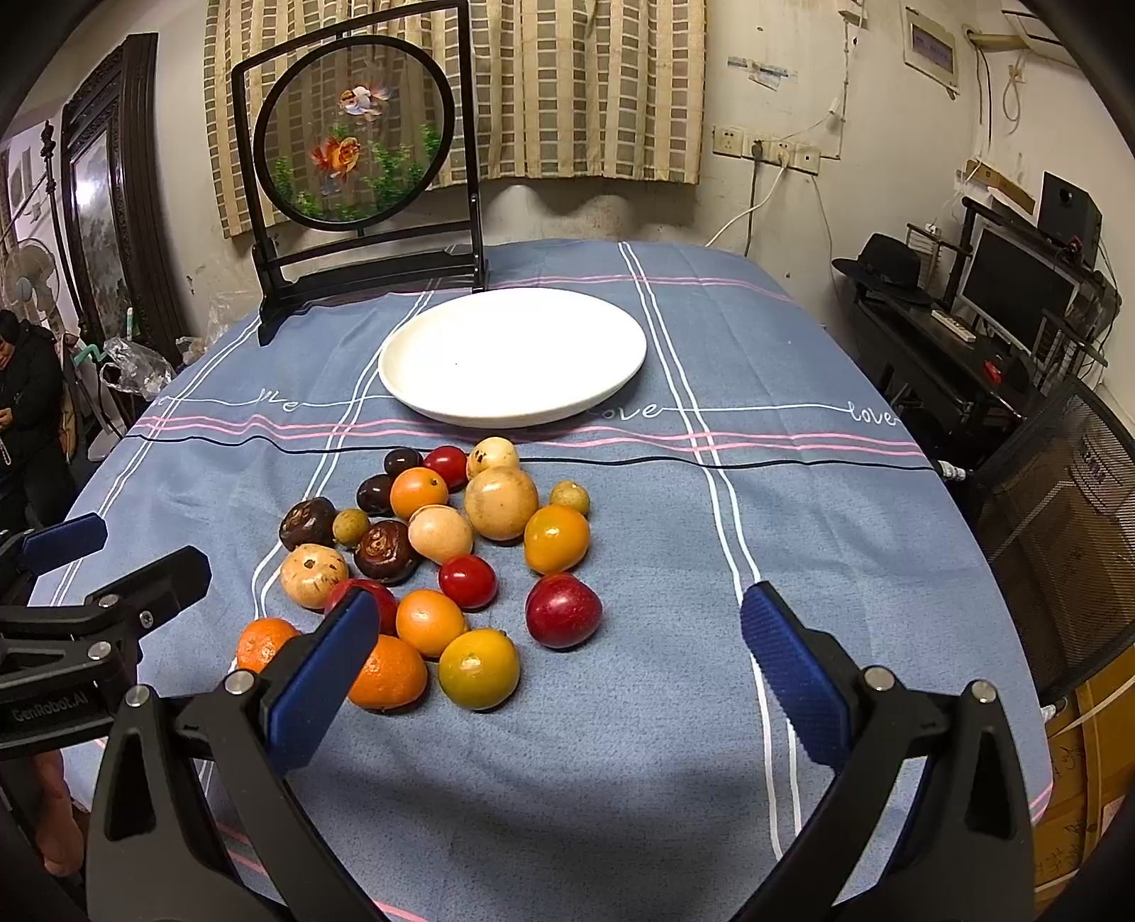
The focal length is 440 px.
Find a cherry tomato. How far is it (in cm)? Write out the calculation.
Pixel: (467, 581)
Edges: (448, 561), (490, 603)
Apparent size = √((490 - 448)² + (603 - 561)²) = 59 px
True size ≈ 3.3 cm
Distance = focal length · true size / apparent size = 440 · 3.3 / 59 = 24.6 cm
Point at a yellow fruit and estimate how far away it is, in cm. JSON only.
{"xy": [479, 669], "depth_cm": 17.9}
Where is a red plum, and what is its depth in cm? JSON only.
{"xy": [563, 609], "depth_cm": 20.2}
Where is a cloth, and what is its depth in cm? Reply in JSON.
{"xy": [815, 511], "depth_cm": 27.0}
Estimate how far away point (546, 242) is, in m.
0.708
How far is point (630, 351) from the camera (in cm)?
39.6
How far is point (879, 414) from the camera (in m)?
0.344
